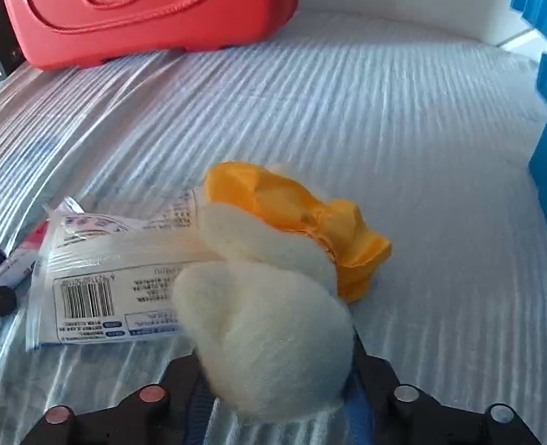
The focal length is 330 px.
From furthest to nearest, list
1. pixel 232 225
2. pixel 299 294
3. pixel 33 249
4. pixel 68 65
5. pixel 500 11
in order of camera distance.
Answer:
pixel 500 11
pixel 68 65
pixel 33 249
pixel 232 225
pixel 299 294

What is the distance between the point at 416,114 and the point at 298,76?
0.315 feet

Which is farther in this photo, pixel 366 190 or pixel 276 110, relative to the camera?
pixel 276 110

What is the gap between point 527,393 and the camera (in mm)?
101

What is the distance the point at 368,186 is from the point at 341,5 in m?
0.32

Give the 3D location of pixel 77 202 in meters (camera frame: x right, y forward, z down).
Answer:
(-0.117, 0.173, -0.014)

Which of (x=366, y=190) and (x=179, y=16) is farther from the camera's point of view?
(x=179, y=16)

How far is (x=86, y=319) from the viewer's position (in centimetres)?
11.4

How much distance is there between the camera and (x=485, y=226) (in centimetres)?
15.7

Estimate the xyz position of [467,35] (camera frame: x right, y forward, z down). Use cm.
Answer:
(26.6, 34.6, -26.6)

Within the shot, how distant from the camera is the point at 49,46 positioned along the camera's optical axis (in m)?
0.24

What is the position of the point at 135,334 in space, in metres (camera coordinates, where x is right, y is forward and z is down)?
(-0.054, 0.115, 0.043)

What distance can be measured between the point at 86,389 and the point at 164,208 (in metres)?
0.10

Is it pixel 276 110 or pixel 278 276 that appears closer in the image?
pixel 278 276

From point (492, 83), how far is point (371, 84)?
0.500ft

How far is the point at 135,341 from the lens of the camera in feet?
0.41

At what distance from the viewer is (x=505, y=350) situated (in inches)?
4.53

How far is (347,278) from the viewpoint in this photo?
11.3cm

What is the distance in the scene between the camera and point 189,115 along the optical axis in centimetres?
21.6

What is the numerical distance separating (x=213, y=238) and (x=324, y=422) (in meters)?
0.08

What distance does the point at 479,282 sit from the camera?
0.449ft

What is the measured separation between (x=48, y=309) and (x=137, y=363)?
1.85 inches

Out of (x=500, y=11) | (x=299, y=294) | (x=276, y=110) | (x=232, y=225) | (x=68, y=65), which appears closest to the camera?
(x=299, y=294)
